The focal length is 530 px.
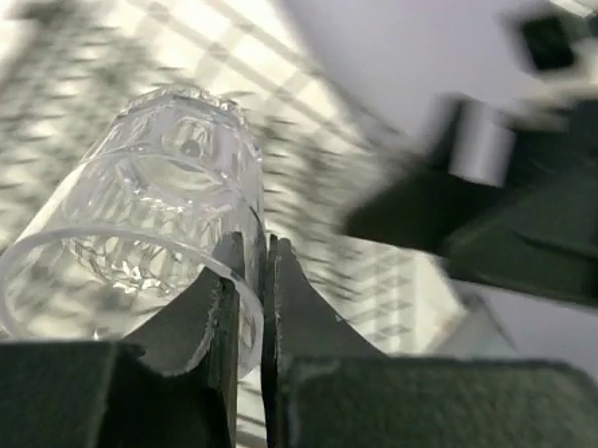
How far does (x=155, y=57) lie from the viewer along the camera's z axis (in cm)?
59.8

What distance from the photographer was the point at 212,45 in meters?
0.670

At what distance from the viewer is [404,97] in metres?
0.793

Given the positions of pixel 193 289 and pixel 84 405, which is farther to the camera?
pixel 193 289

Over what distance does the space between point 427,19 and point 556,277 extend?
59.8 cm

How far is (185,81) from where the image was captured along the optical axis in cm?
61.5

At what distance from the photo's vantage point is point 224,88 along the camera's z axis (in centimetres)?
65.2

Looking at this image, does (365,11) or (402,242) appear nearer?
(402,242)

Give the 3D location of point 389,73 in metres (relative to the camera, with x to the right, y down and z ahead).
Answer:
(0.139, -0.231, 0.794)

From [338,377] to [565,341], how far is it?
83.8 cm

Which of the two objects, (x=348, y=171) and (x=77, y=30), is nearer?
(x=77, y=30)

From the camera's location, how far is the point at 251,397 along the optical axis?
50.6 cm

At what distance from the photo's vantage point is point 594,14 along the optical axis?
0.266 meters

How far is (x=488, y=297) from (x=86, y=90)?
0.641m

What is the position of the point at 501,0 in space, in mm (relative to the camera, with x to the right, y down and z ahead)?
(263, -290, 667)

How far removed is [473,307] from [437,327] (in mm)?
101

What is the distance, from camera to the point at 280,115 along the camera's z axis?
0.699 metres

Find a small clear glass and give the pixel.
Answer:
(147, 213)
